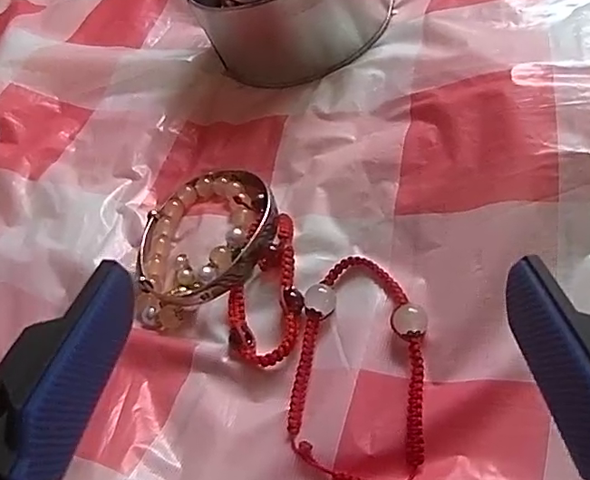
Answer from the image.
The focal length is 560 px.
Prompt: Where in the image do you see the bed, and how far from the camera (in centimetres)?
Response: not in the image

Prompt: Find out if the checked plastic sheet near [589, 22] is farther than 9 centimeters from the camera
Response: yep

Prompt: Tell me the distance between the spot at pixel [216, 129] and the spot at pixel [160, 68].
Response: 6.1 centimeters

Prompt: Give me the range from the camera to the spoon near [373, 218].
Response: not visible

